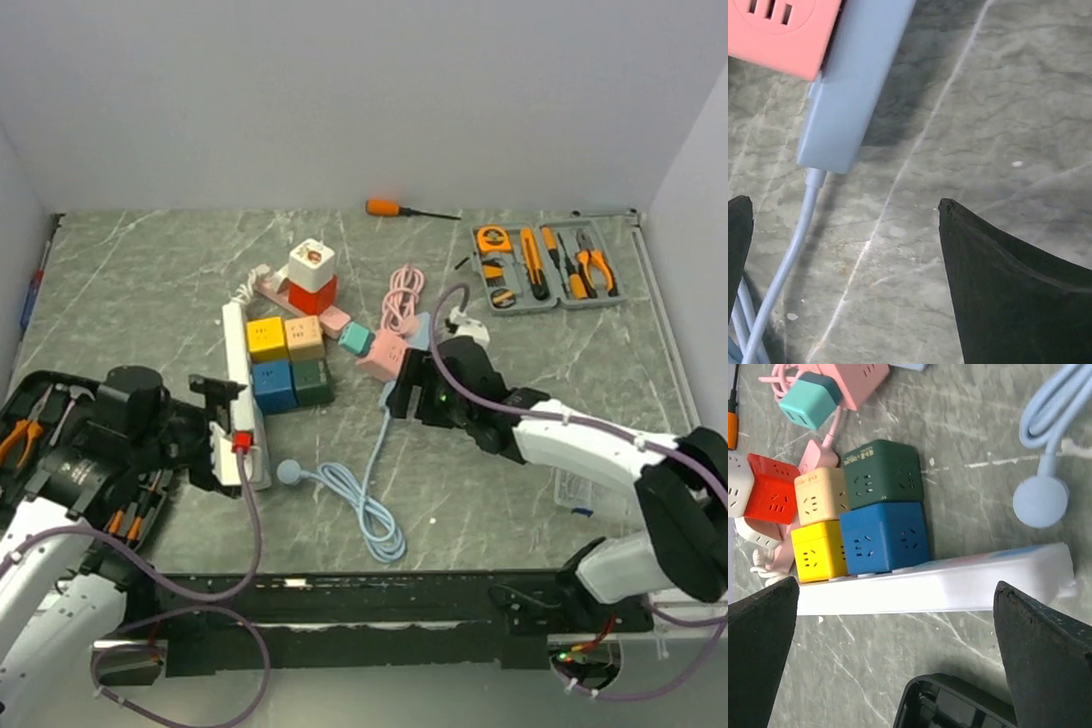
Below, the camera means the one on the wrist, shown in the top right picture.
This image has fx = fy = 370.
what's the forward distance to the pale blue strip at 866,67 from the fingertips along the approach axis Looks like 4.9 centimetres.
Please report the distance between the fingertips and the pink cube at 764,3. Estimated at 8.2 centimetres.
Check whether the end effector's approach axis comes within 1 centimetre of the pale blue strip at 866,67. Nope.
